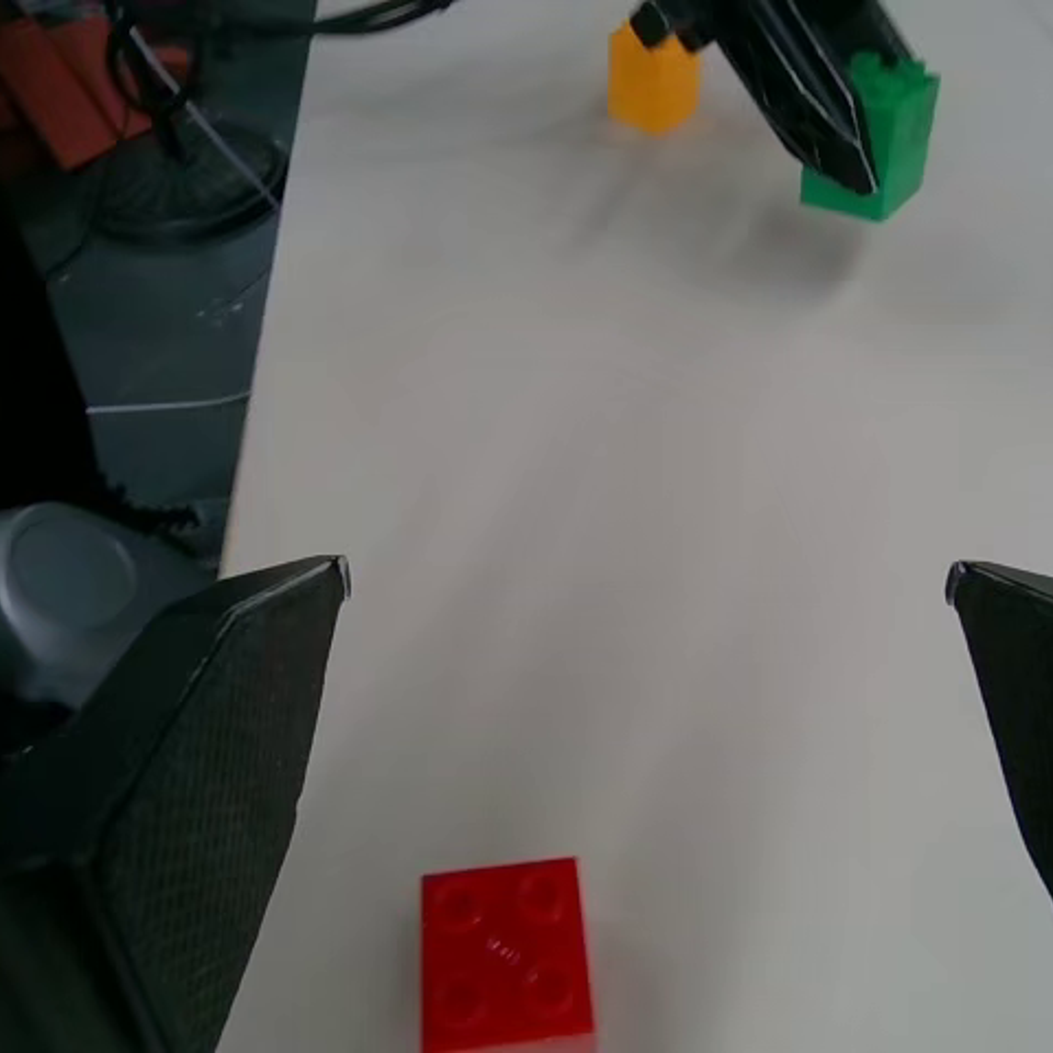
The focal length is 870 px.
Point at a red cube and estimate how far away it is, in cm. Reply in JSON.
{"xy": [505, 957], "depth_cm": 15.7}
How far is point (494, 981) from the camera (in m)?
0.155
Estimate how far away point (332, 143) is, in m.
0.393
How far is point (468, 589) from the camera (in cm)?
24.6
